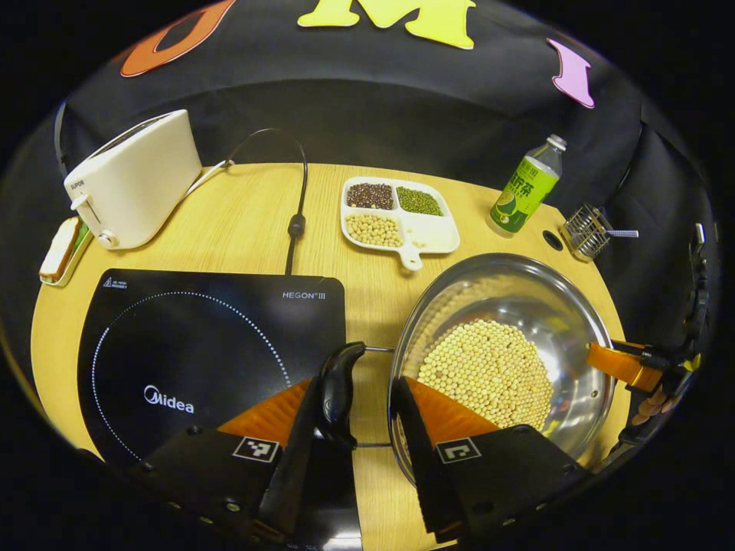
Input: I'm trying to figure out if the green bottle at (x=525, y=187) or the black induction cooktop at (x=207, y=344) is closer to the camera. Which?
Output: Going with the black induction cooktop.
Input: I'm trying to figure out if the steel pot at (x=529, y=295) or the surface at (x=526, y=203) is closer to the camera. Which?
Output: Going with the steel pot at (x=529, y=295).
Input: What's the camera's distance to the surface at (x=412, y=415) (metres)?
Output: 0.101 metres, roughly.
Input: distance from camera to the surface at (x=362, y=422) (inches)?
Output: 6.8 inches or so.
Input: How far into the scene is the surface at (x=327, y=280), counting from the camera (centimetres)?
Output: About 19.7 centimetres from the camera.
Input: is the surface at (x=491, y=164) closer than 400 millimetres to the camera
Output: no
